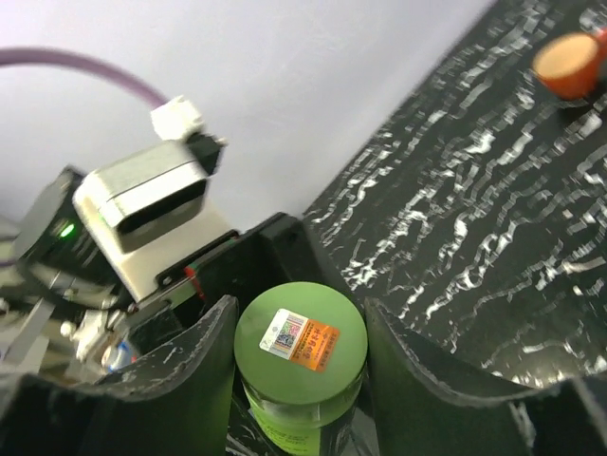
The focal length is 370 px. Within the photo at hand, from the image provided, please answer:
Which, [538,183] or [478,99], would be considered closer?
[538,183]

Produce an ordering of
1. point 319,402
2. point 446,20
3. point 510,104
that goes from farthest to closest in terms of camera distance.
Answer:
point 446,20, point 510,104, point 319,402

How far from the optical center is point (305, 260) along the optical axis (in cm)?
19.6

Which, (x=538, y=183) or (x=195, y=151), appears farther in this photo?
(x=538, y=183)

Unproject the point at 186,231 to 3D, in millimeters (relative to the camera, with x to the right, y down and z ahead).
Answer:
(-59, 0, 182)

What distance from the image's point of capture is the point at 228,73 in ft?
2.11

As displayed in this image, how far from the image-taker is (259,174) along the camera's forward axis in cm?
75.9

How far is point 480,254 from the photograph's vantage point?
0.45 metres

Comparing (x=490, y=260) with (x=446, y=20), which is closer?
(x=490, y=260)

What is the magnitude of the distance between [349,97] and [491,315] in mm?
492

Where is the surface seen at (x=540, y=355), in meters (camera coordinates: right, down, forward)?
(0.227, 0.120, 0.358)

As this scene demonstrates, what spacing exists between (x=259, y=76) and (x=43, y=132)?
365mm

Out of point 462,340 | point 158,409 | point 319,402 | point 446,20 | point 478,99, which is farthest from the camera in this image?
point 446,20

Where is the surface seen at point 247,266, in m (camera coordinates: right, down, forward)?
(-0.030, 0.017, 0.188)

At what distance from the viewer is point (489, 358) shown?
38.8 centimetres

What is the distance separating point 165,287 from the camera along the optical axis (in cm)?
17.6

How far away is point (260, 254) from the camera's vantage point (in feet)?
0.63

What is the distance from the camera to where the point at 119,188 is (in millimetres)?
136

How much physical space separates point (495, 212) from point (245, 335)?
1.410ft

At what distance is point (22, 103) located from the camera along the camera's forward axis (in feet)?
1.85

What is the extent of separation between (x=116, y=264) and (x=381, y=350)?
12.6 centimetres

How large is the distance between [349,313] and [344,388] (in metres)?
0.03

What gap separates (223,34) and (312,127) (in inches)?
9.06
